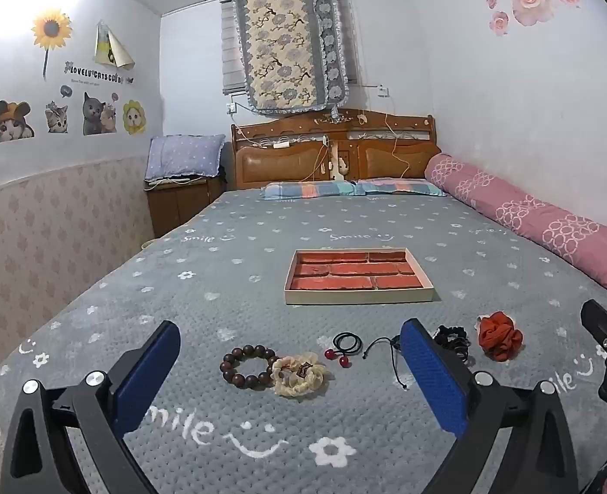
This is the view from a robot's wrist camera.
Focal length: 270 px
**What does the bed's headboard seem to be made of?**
Wood with padded brown panels

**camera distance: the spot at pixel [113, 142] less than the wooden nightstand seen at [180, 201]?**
yes

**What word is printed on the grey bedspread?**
Smile

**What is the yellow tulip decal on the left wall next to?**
The yellow flower high on the left wall looks like a sunflower, not a tulip, and it is near a hanging yellow and white item.

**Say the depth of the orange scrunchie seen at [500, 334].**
Measured from the camera, the orange scrunchie seen at [500, 334] is 0.3m away.

